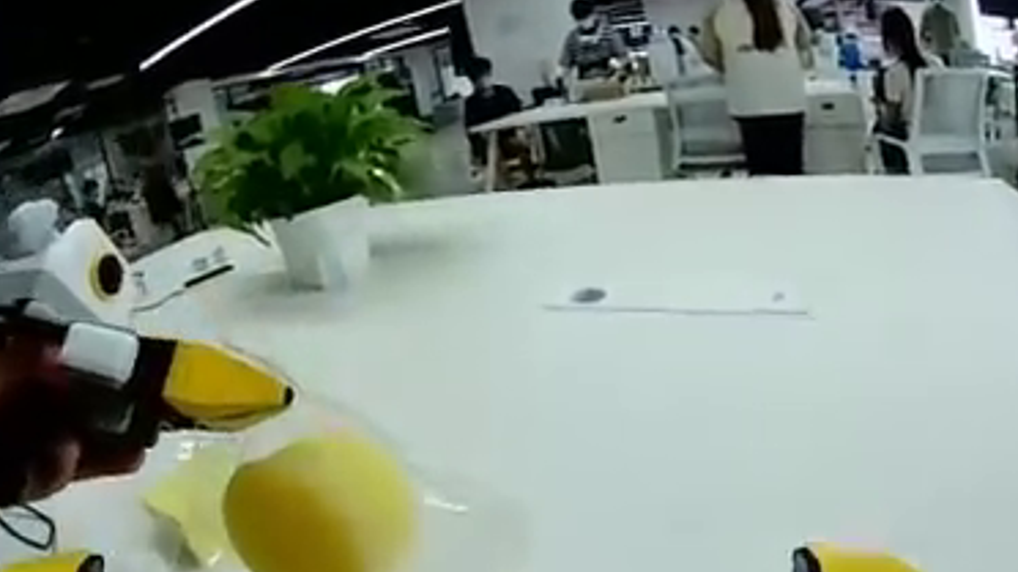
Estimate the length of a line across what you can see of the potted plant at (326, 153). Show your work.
Real size ≈ 28.9 cm
Endpoints: (270, 229), (380, 82)
Apparent size = sqrt((380 - 270)^2 + (229 - 82)^2) = 184 px
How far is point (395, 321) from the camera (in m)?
0.709
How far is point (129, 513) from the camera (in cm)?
42.4
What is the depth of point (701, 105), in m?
2.808
